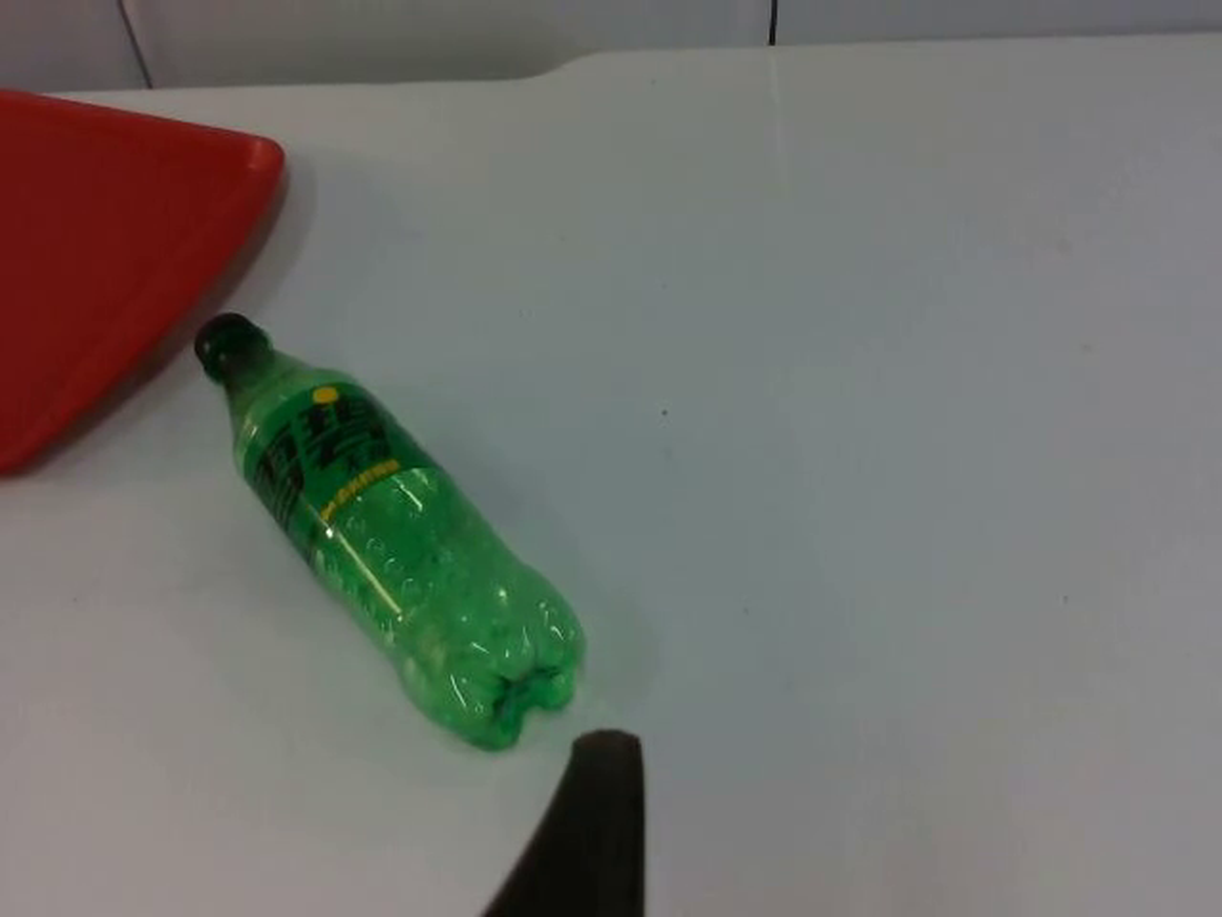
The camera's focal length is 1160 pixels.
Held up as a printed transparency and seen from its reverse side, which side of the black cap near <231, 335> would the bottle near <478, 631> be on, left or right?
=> left
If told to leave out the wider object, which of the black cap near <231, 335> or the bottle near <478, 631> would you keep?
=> the black cap
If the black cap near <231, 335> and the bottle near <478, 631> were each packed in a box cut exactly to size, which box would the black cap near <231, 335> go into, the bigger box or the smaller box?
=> the smaller box
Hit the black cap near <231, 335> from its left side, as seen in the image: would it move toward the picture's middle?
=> yes
